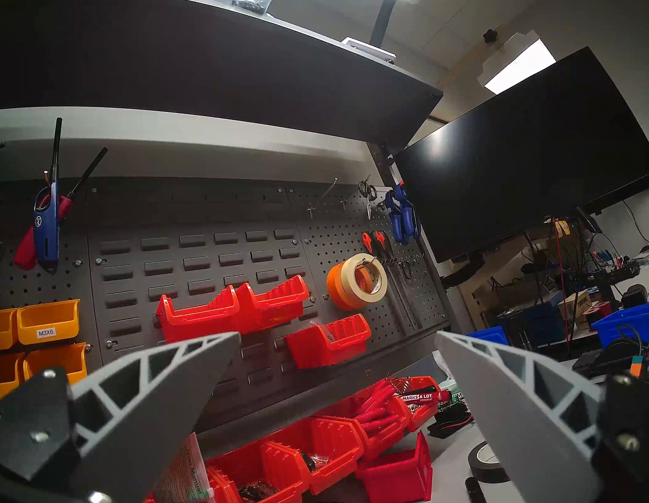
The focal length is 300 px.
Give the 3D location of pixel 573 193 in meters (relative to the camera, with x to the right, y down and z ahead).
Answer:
(0.590, -0.139, 0.634)

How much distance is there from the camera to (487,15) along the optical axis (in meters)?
2.03

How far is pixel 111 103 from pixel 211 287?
0.48 m

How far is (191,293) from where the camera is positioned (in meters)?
0.59

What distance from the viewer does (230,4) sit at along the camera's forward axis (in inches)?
20.51

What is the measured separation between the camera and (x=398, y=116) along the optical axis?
977 mm

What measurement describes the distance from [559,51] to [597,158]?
7.326ft

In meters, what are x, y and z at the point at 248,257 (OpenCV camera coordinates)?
(-0.172, 0.013, 0.681)

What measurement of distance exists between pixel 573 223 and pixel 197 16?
1751 millimetres

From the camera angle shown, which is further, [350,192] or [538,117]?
[350,192]

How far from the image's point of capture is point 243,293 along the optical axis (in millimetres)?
486

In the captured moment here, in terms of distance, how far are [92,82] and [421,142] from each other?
0.82 metres

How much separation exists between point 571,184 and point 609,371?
43.4cm

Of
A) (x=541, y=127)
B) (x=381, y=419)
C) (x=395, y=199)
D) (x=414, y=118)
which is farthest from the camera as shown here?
(x=414, y=118)

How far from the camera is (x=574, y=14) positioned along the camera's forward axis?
1.75 m

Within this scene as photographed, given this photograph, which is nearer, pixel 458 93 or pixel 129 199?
pixel 129 199

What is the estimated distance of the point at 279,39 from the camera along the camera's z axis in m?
0.60

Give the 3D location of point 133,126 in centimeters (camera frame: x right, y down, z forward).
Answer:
(-52.2, -34.1, 77.0)

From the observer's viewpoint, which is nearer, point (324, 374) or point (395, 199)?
point (324, 374)

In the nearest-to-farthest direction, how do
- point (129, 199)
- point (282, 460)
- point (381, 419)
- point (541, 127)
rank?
point (282, 460)
point (381, 419)
point (129, 199)
point (541, 127)

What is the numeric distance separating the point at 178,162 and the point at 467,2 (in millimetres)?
2425

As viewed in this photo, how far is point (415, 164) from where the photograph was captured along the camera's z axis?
0.86 meters

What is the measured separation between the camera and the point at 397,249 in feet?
3.13
